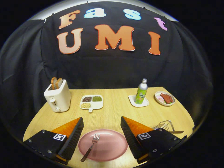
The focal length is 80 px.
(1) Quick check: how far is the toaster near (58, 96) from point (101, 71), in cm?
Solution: 50.6 cm
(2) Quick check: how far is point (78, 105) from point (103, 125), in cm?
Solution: 26.0 cm
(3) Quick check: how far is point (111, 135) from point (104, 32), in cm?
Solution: 86.3 cm
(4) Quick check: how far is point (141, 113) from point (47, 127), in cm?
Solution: 58.9 cm
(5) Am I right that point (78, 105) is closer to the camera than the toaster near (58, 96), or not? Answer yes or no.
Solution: No.
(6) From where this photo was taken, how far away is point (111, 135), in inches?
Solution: I'd estimate 10.8 in.
